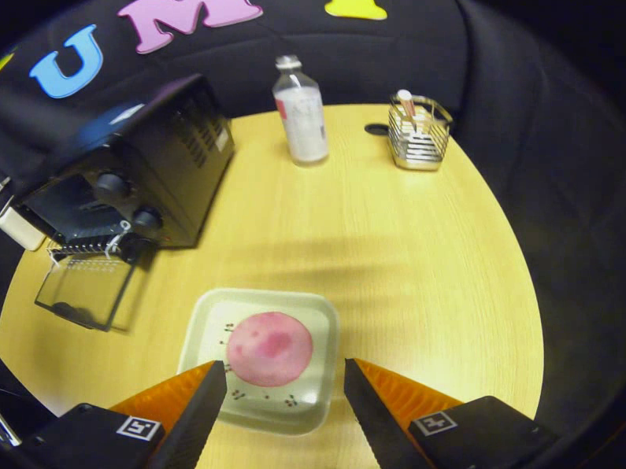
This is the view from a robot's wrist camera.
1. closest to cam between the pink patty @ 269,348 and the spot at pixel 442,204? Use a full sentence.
Of the two, the pink patty @ 269,348 and the spot at pixel 442,204, the one nearest the camera is the pink patty @ 269,348.
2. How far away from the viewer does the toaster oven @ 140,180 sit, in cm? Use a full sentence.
The estimated depth of the toaster oven @ 140,180 from the camera is 20.6 cm.
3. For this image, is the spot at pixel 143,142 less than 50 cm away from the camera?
yes
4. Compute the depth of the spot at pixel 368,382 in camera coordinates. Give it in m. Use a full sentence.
The estimated depth of the spot at pixel 368,382 from the camera is 0.105 m.
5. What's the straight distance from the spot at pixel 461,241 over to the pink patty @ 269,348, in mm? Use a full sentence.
A string stretched from the spot at pixel 461,241 to the pink patty @ 269,348 would measure 249 mm.
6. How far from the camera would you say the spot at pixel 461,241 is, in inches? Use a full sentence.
Looking through the camera, the spot at pixel 461,241 is about 10.6 in away.
